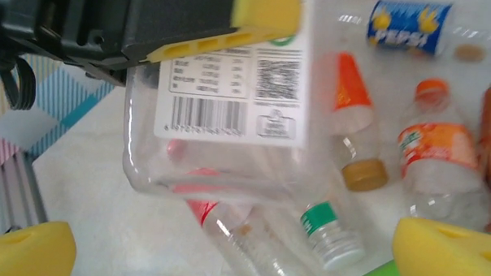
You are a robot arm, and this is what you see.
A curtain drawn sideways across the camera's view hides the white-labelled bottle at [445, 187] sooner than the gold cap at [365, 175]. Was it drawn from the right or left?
right
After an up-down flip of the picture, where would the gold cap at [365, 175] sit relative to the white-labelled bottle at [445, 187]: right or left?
left
